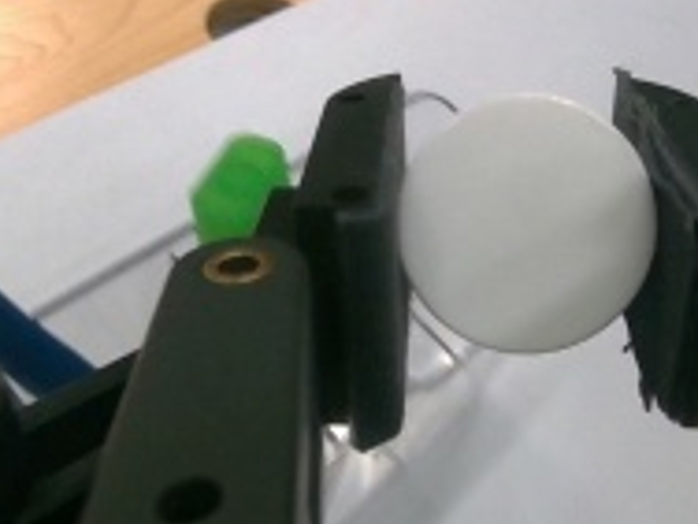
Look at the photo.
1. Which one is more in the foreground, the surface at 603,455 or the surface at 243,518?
the surface at 243,518
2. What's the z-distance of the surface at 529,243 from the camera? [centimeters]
9.6 cm
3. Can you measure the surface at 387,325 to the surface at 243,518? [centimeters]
3.7 cm
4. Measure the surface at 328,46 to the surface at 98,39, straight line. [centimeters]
10.6 cm
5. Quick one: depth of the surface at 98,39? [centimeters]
38.3 cm
